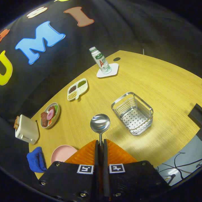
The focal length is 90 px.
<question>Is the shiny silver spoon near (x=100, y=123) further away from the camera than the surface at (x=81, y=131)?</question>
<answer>No.</answer>
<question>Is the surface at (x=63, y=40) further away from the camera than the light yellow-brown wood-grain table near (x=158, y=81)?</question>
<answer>Yes.</answer>
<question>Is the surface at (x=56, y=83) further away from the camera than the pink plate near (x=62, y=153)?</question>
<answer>Yes.</answer>
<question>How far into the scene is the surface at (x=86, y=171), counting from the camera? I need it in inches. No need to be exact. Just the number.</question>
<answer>2</answer>
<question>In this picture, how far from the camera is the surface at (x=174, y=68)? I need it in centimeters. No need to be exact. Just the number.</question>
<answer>32</answer>
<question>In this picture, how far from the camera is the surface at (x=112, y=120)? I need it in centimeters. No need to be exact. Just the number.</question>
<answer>31</answer>
